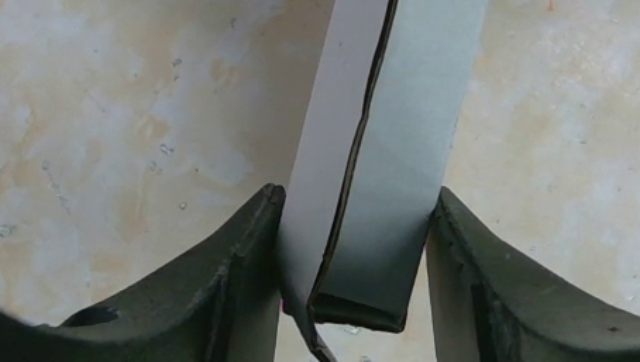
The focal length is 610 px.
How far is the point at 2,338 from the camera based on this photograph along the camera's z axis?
1.56 inches

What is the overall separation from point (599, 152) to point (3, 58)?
200 millimetres

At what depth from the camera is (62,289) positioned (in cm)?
20.7

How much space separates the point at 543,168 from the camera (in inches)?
8.23

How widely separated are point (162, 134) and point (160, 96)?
0.040 feet

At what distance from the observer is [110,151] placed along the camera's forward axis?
0.655 ft

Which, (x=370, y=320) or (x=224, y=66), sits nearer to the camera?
(x=370, y=320)

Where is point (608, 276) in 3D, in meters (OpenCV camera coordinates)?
(0.104, 0.035, 0.218)

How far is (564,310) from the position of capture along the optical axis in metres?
0.077

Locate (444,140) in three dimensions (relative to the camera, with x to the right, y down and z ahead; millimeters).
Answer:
(26, -9, 124)

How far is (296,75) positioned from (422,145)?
3.36 inches

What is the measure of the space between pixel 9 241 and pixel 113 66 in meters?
0.065

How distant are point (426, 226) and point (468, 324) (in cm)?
3.9

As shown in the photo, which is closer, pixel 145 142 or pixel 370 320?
pixel 370 320

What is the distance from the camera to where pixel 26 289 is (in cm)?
20.6

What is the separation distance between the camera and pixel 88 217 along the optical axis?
0.203 metres

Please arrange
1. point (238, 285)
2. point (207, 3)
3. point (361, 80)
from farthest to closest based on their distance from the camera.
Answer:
point (207, 3) → point (361, 80) → point (238, 285)

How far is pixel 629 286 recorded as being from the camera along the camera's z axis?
21.9 centimetres

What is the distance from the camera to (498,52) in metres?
0.201

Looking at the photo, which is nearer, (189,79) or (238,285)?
(238,285)

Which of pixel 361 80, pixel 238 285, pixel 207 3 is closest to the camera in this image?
pixel 238 285

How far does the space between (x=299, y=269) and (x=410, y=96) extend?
42mm

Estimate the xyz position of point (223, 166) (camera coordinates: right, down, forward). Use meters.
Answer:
(-0.031, -0.005, 0.203)
